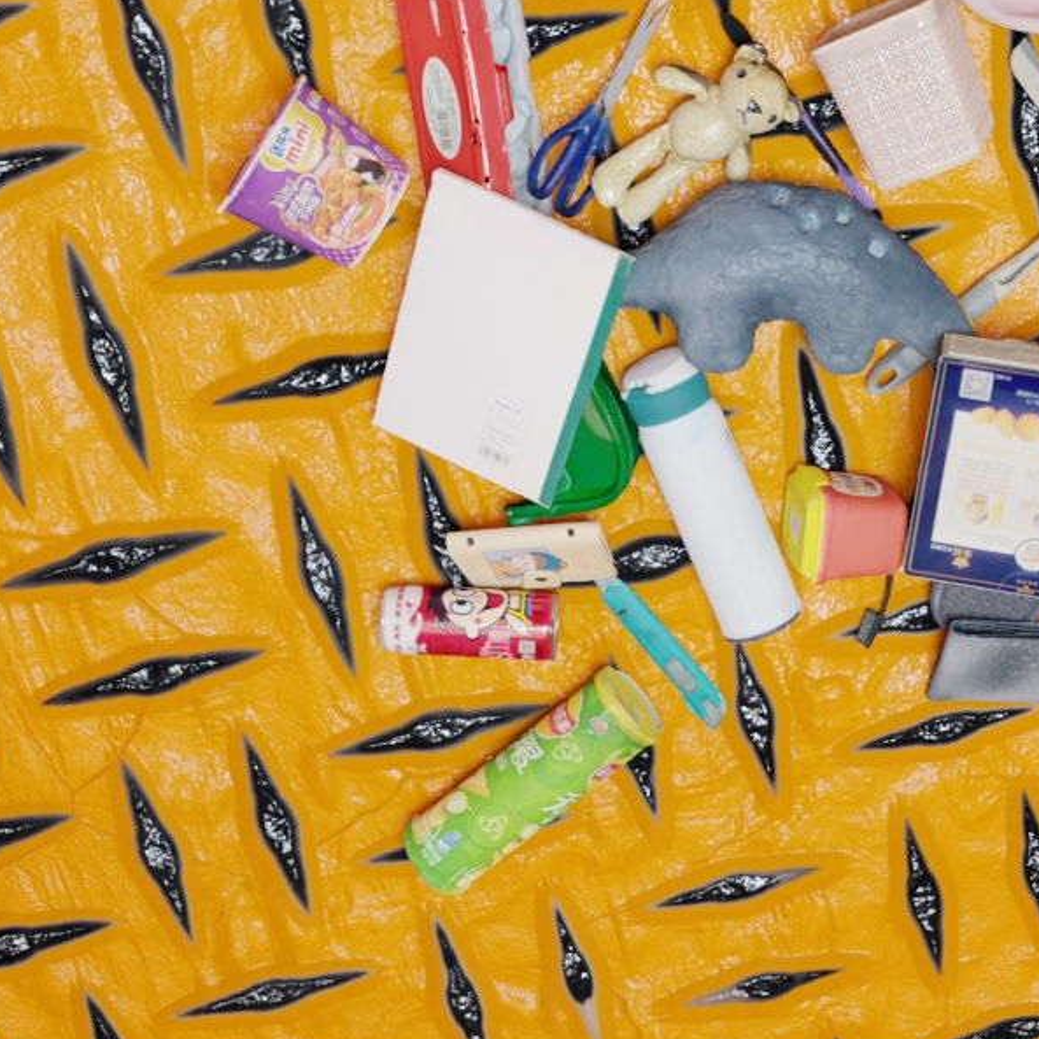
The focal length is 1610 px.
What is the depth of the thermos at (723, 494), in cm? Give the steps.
Edges: (650, 354), (768, 635)
True size across the line of sight ≈ 22.8 cm
Apparent size = √((768 − 650)² + (635 − 354)²) = 305 px
Distance from the camera = focal length × true size / apparent size = 1610 × 22.8 / 305 = 120.4 cm
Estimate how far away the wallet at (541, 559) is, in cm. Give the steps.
Edges: (454, 563), (611, 550)
True size across the line of sight ≈ 11.9 cm
Apparent size = √((611 − 454)² + (563 − 550)²) = 158 px
Distance from the camera = focal length × true size / apparent size = 1610 × 11.9 / 158 = 121.3 cm
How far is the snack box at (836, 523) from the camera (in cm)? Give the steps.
Edges: (782, 523), (906, 523)
True size across the line of sight ≈ 9.3 cm
Apparent size = 906 − 782 = 124 px
Distance from the camera = focal length × true size / apparent size = 1610 × 9.3 / 124 = 120.8 cm
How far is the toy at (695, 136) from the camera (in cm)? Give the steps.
Edges: (590, 186), (795, 96)
True size across the line of sight ≈ 15.7 cm
Apparent size = √((795 − 590)² + (186 − 96)²) = 224 px
Distance from the camera = focal length × true size / apparent size = 1610 × 15.7 / 224 = 112.8 cm
